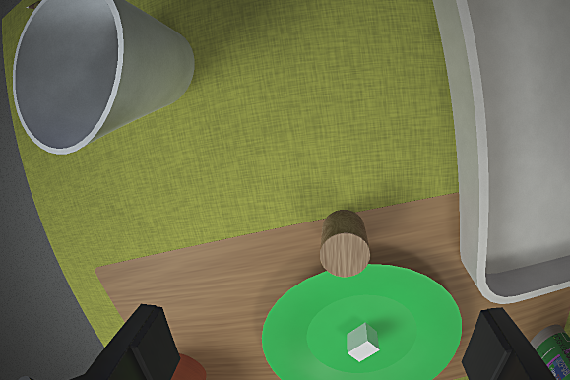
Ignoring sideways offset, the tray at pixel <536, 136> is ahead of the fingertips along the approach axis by 15.2cm.
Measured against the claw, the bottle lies right.
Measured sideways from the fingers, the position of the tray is 17.2cm to the right.
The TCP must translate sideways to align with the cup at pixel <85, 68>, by 16.2cm to the left.
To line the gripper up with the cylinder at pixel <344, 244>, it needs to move 1.4cm to the right.
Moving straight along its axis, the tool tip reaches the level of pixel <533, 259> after 15.3cm.
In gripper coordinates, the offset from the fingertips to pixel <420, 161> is 7.3cm to the right, 2.1cm up and 15.9cm forward.
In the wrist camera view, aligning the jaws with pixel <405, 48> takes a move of 5.7cm to the right and 10.4cm up.
